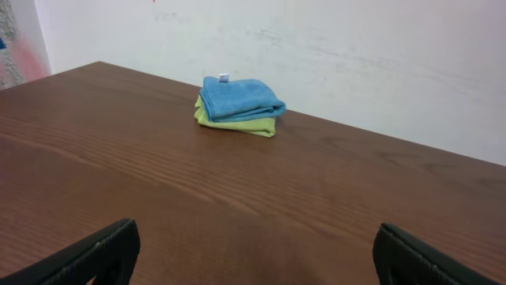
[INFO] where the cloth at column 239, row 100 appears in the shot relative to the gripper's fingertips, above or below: above
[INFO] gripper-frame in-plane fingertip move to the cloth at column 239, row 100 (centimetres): left: 3 and down: 7
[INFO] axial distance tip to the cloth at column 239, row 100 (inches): 16
